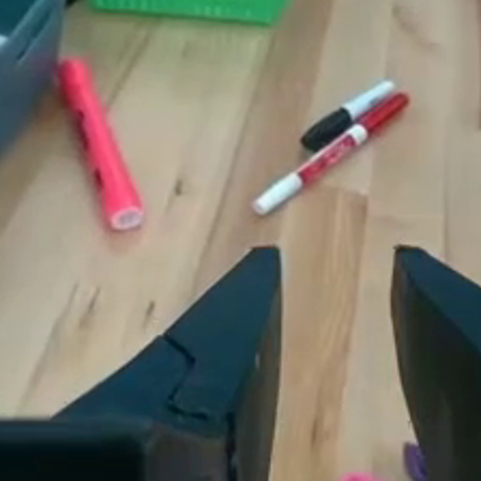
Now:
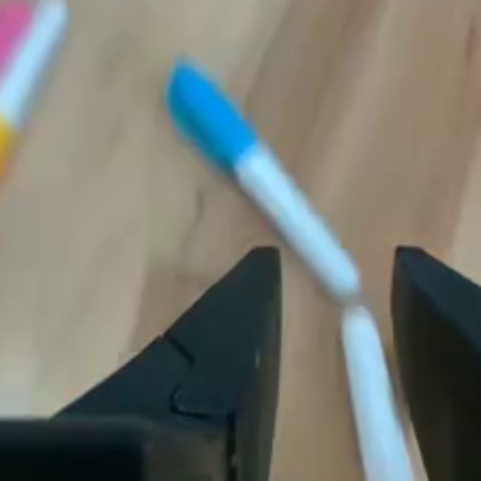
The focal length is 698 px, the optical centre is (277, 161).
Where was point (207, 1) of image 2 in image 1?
hidden
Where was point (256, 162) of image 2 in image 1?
out of view
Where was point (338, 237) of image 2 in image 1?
out of view
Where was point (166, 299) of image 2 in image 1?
out of view
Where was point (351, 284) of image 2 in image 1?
out of view
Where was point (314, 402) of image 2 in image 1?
out of view
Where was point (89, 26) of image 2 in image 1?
out of view
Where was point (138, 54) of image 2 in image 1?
out of view
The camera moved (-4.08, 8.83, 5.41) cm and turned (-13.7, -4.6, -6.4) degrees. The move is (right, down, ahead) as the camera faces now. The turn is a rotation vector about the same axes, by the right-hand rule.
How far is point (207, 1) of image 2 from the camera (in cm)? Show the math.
Same point in image 1: hidden, so can't triangulate
Estimated depth ~ 25.0 cm
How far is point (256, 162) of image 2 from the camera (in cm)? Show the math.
Same point in image 1: out of view, so can't triangulate
Estimated depth ~ 21.0 cm
